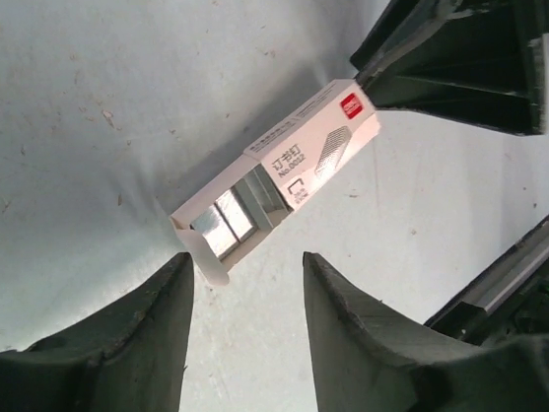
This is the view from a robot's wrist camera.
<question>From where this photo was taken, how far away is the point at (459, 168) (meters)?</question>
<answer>About 0.285 metres.</answer>
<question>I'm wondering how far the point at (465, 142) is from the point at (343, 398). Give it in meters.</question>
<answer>0.246 metres or so.</answer>
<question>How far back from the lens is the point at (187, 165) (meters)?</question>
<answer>I'd say 0.163 metres.</answer>
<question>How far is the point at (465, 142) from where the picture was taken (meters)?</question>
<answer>Approximately 0.284 metres.</answer>
